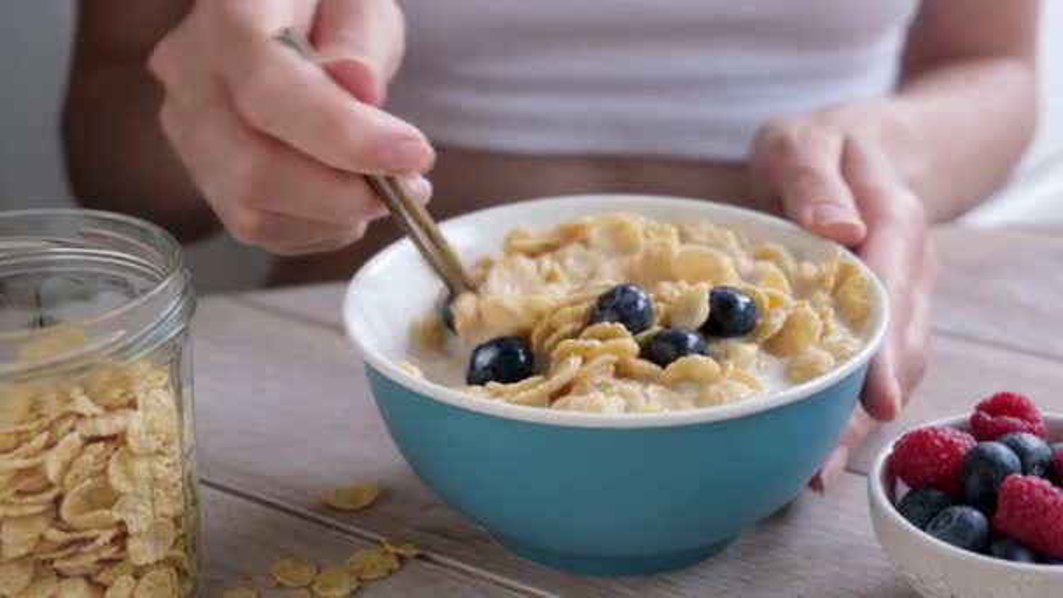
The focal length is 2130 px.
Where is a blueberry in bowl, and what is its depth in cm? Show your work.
Location: (625, 308)
Opposite edges: (595, 305), (653, 312)
Size in the image = √((653 − 595)² + (312 − 305)²) = 58 px
Actual size ≈ 1.7 cm
Depth = focal length × actual size / size in the image = 2130 × 1.7 / 58 = 62.4 cm
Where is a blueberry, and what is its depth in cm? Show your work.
Location: (986, 474)
Opposite edges: (972, 506), (1000, 445)
Size in the image = √((1000 − 972)² + (506 − 445)²) = 67 px
Actual size ≈ 1.8 cm
Depth = focal length × actual size / size in the image = 2130 × 1.8 / 67 = 57.2 cm
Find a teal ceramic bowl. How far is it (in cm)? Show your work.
Location: (590, 453)
Opposite edges: (369, 369), (815, 469)
Size in the image = √((815 − 369)² + (469 − 369)²) = 457 px
Actual size ≈ 12.5 cm
Depth = focal length × actual size / size in the image = 2130 × 12.5 / 457 = 58.3 cm
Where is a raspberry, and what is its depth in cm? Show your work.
Location: (930, 458)
Opposite edges: (890, 464), (972, 446)
Size in the image = √((972 − 890)² + (464 − 446)²) = 84 px
Actual size ≈ 2.3 cm
Depth = focal length × actual size / size in the image = 2130 × 2.3 / 84 = 58.3 cm
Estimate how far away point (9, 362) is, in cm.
54.8
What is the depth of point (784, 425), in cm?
57.8
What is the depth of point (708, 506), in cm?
58.2
